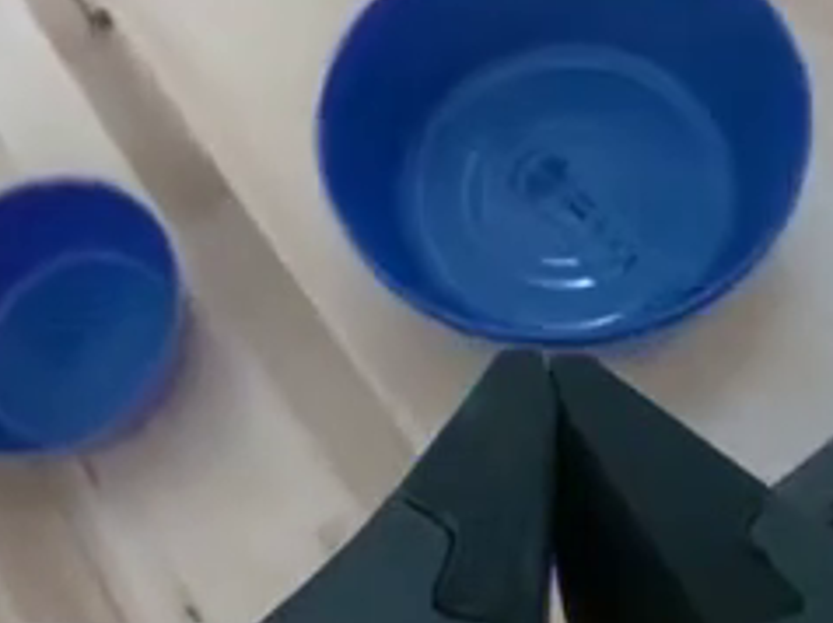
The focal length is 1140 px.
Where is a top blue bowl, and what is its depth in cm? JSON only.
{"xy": [565, 96], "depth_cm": 32.2}
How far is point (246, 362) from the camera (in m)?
0.48
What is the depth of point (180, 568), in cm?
44.2
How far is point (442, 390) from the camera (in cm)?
46.2
